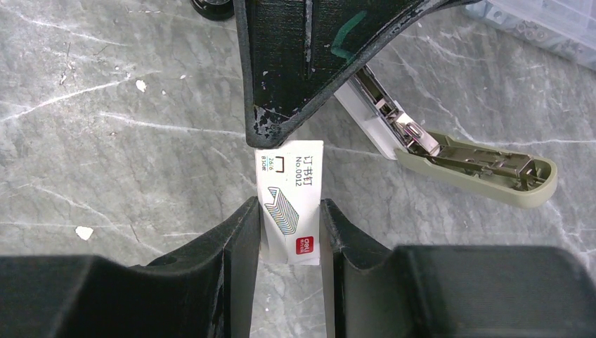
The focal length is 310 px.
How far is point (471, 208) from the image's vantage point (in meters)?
0.284

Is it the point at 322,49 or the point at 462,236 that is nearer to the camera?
the point at 322,49

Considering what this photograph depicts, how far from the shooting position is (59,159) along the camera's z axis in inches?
7.88

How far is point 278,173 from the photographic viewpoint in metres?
0.131

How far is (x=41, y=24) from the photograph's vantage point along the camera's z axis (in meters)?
0.196

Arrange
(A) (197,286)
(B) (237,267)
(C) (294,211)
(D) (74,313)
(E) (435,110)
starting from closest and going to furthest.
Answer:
(D) (74,313) → (A) (197,286) → (B) (237,267) → (C) (294,211) → (E) (435,110)

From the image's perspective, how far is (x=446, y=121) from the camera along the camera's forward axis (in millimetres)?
275

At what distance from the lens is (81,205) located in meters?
0.204

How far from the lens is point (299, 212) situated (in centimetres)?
13.6

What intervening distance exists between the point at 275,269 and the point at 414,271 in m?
0.216

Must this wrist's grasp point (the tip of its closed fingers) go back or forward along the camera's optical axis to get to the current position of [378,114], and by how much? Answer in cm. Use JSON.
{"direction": "forward", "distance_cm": 7.9}

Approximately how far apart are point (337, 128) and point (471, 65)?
14.5 centimetres

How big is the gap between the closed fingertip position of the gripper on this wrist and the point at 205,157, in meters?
0.103

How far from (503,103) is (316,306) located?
0.837 feet

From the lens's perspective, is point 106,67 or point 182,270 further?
point 106,67

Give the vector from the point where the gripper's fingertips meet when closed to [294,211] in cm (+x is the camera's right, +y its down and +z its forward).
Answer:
(0.2, 0.1, -1.4)

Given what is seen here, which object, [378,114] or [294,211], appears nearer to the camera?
[294,211]

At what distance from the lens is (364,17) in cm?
9.9

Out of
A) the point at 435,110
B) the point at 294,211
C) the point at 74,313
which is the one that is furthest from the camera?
the point at 435,110

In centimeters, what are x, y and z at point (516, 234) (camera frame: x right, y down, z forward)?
(21.0, 6.6, 29.8)

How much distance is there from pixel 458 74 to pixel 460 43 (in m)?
0.028

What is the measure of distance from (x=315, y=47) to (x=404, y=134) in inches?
5.45

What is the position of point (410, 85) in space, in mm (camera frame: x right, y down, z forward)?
(93, -71, 264)

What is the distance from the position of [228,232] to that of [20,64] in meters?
0.203

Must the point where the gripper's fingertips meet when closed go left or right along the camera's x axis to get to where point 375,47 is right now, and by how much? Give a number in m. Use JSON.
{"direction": "right", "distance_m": 0.030}

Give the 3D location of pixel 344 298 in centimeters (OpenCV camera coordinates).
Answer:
(1.0, 3.1, 7.2)

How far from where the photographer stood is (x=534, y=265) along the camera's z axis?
0.033m
